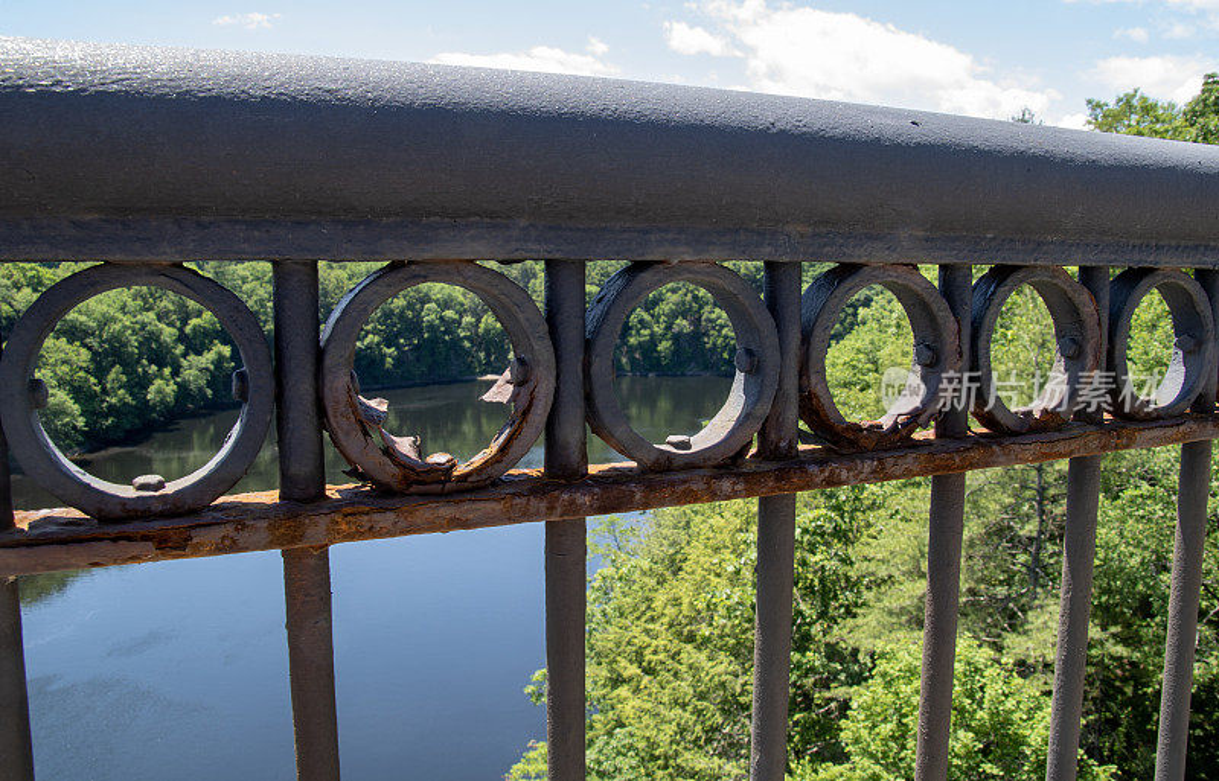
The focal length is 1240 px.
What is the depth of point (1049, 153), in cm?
70.9
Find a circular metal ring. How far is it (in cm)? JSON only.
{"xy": [372, 414], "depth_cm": 61.5}
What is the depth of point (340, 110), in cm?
56.0
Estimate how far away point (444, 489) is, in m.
0.624
